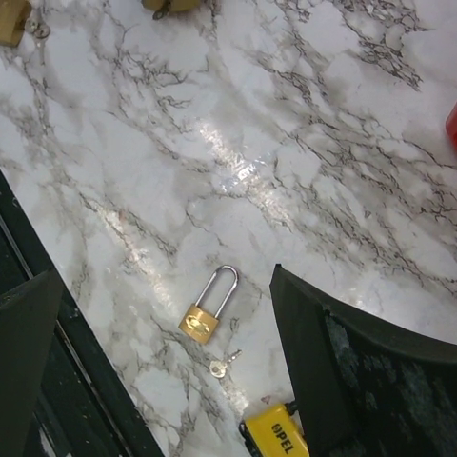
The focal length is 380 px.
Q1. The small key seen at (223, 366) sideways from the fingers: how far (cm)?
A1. right 4.6 cm

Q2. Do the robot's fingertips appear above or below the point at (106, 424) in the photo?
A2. above

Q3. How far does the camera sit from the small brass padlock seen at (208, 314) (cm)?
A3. 33.9 cm

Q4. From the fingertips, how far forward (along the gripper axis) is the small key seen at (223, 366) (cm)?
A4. 4.2 cm

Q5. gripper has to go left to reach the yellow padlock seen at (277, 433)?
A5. no

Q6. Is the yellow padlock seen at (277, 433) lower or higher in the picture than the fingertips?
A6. lower

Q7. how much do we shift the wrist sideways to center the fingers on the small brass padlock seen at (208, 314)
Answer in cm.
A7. right 3.3 cm

